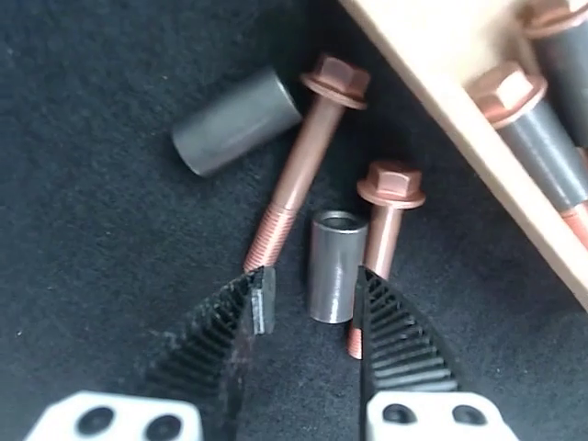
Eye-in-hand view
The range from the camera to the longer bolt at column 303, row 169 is 14 cm.
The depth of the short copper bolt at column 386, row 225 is 15 cm.
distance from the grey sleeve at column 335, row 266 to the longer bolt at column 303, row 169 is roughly 4 cm
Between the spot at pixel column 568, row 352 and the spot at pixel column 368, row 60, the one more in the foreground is the spot at pixel column 368, row 60.
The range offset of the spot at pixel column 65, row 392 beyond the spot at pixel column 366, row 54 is 5 cm.
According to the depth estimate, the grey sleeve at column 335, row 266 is 15 cm from the camera.
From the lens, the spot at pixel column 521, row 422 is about 18 cm away.
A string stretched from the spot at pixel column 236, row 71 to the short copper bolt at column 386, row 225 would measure 7 cm.
